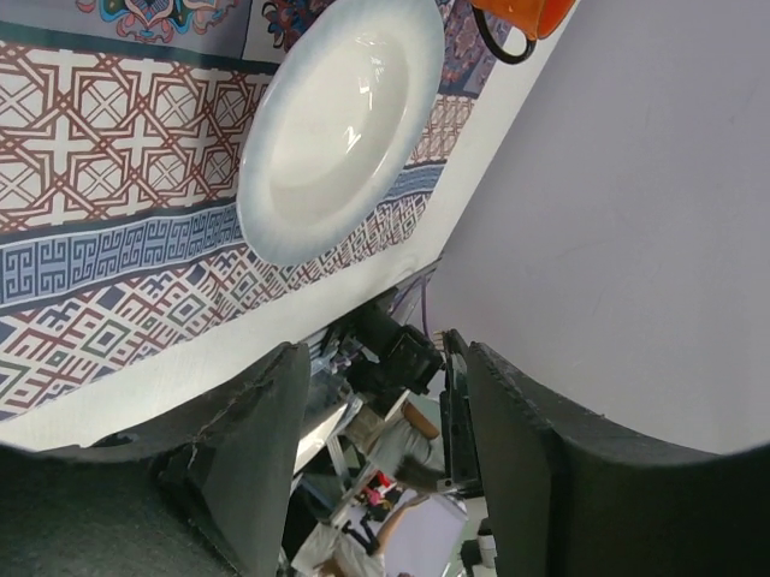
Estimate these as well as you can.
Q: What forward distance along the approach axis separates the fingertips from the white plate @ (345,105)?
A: 25.2 cm
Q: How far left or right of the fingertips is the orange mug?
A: right by 11.0 cm
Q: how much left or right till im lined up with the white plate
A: left by 3.3 cm
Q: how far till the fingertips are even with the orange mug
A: 30.9 cm
